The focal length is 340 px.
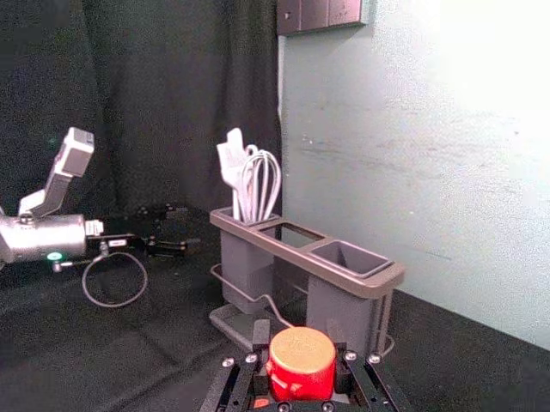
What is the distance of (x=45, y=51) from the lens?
69.2 centimetres

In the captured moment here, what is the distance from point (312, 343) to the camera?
136mm

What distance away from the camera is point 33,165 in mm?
739

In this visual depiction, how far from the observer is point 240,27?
912 millimetres

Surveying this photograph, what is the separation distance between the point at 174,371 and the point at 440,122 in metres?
0.70

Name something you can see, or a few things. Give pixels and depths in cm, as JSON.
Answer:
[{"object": "red cap", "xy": [301, 361], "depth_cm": 12.6}]

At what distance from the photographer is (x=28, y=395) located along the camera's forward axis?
0.36m

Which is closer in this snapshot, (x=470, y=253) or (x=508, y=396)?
(x=508, y=396)

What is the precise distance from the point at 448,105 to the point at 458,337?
488 mm

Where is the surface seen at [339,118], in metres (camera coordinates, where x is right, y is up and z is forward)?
(0.174, 0.237, 0.900)

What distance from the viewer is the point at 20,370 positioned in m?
0.39

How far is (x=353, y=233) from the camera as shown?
3.111 feet

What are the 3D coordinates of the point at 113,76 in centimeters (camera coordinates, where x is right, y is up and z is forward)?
(-37.8, 30.7, 79.2)

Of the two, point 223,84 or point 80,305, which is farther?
point 223,84

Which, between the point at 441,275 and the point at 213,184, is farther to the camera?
the point at 213,184

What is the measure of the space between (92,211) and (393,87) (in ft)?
2.57

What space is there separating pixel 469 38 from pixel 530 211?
1.185 feet

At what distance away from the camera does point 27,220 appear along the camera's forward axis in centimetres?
40.6
